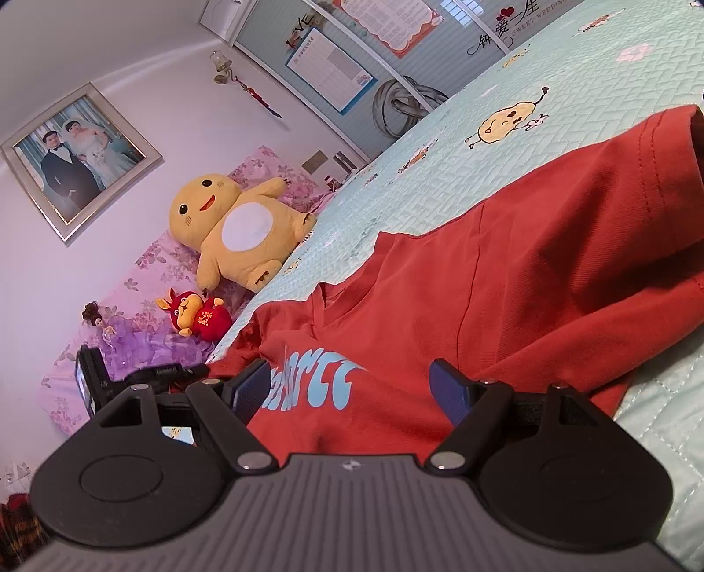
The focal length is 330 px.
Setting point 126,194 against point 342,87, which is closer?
point 126,194

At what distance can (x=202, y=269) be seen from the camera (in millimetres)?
1224

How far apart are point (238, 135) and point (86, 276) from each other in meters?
1.27

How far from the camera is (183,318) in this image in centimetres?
110.4

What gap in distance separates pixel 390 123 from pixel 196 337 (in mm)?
1888

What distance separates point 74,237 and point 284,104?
68.00 inches

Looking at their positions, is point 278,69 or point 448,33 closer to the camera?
point 448,33

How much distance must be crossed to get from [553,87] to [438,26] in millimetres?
1785

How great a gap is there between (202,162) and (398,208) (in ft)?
5.50

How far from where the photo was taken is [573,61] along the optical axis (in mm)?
282

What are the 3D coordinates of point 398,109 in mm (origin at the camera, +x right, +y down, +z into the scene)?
(315, -1225, 2007)

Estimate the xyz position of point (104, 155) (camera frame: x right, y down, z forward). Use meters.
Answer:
(-1.378, -0.730, 1.308)

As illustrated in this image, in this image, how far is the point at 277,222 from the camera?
1.27 meters

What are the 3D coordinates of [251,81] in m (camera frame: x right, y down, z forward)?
(-0.767, -1.549, 2.029)

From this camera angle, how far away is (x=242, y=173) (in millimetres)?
1613

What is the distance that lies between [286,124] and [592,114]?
2.28m

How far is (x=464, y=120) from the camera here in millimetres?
510

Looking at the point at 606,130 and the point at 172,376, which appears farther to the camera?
the point at 172,376

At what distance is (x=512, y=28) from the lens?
124.8 centimetres

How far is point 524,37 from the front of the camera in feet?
4.11

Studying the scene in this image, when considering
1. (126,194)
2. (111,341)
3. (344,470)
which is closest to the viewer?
(344,470)

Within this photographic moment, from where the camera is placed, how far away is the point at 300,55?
1.93 meters

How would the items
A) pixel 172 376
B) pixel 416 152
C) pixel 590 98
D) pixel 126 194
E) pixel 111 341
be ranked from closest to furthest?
pixel 590 98 < pixel 172 376 < pixel 416 152 < pixel 111 341 < pixel 126 194
